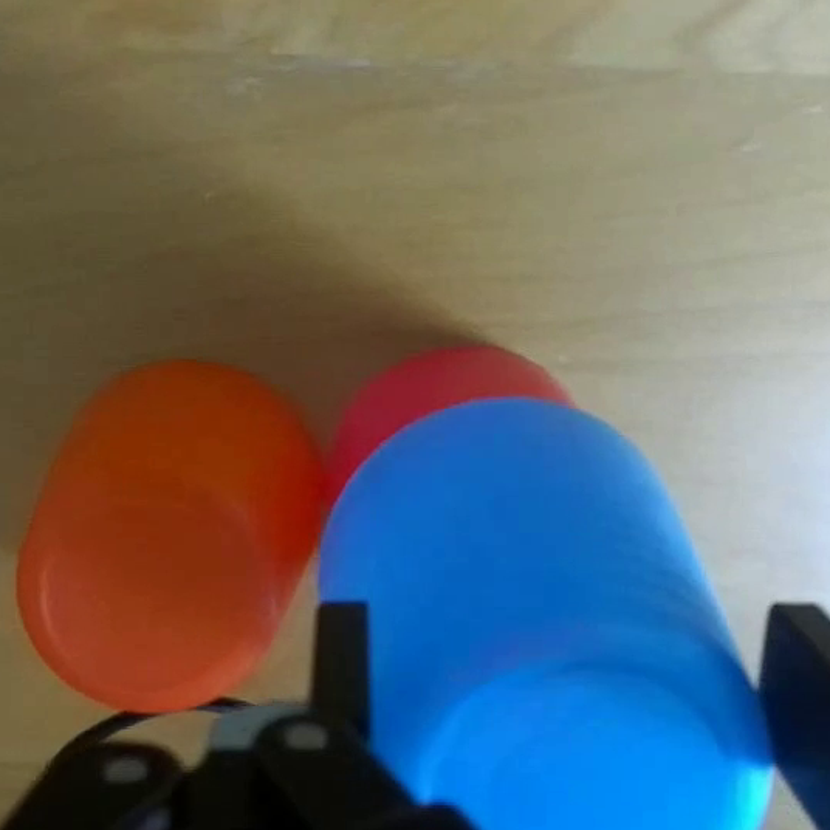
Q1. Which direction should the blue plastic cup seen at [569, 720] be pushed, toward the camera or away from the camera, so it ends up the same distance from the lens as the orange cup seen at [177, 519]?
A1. away from the camera

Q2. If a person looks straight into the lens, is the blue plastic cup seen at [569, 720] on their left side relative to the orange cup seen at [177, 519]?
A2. yes

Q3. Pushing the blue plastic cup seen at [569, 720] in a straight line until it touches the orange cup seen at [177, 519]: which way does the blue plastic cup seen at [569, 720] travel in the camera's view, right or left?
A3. left

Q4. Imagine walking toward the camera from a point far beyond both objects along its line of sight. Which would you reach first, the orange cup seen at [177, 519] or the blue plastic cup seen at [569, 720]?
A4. the orange cup

